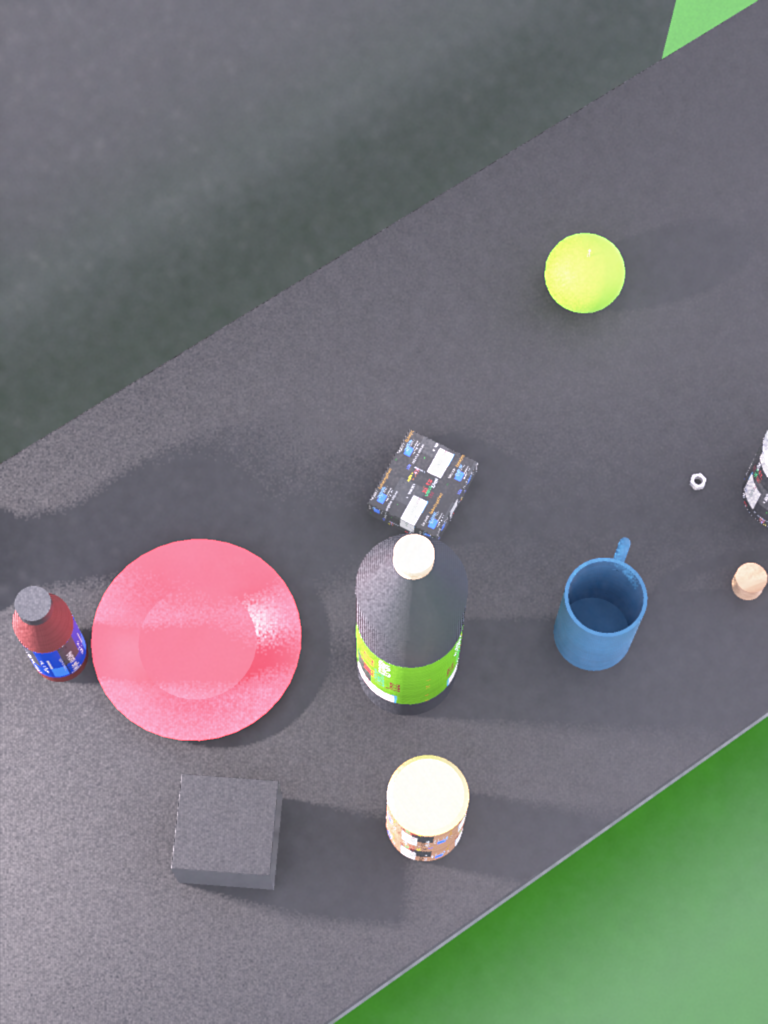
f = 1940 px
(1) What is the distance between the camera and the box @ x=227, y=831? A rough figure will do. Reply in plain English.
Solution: The distance between the lens and the box @ x=227, y=831 is 5 ft.
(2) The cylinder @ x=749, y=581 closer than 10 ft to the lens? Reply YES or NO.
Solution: YES.
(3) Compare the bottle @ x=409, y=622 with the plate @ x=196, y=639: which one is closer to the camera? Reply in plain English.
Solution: Of the bottle @ x=409, y=622 and the plate @ x=196, y=639, the camera is closer to the bottle.
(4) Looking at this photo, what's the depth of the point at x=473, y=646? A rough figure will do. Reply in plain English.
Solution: In this image, the depth of the point at x=473, y=646 is roughly 6 ft.
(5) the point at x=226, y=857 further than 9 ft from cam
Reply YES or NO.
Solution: NO.
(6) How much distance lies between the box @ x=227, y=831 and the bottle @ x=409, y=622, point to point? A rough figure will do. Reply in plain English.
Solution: The distance separating the box @ x=227, y=831 and the bottle @ x=409, y=622 is roughly 1 ft.
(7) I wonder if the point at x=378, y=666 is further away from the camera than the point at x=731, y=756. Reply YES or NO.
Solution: NO.
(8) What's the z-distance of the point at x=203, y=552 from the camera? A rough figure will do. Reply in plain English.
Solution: The range from the camera to the point at x=203, y=552 is 6 ft.
